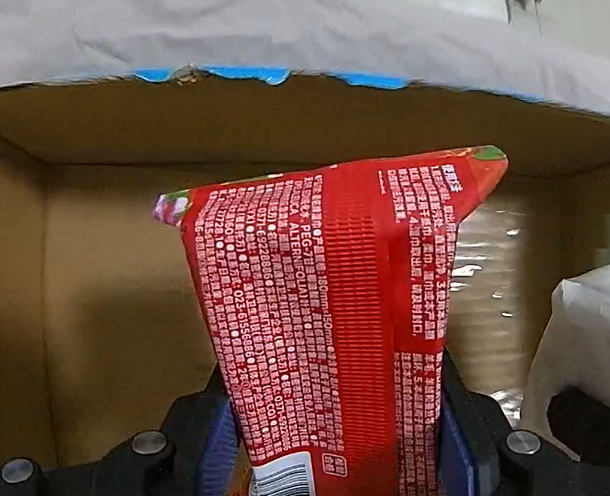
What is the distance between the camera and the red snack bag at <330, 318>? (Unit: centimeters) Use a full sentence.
From where the picture was taken, the red snack bag at <330, 318> is about 8.9 cm away.
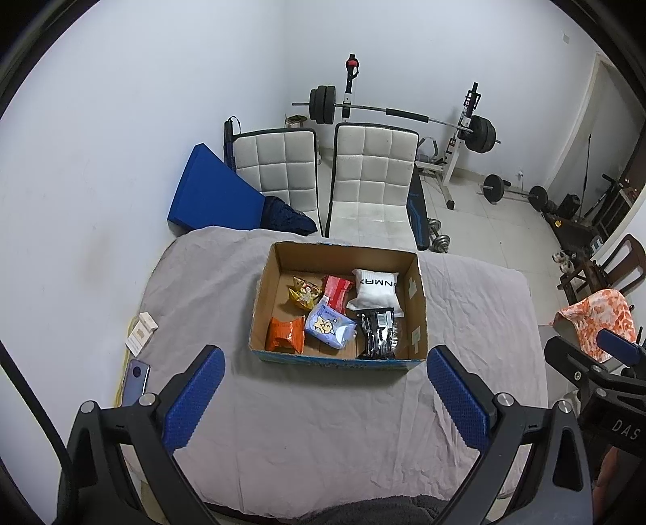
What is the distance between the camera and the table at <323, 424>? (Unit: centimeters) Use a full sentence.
From where the picture was taken, the table at <323, 424> is about 43.7 cm away.
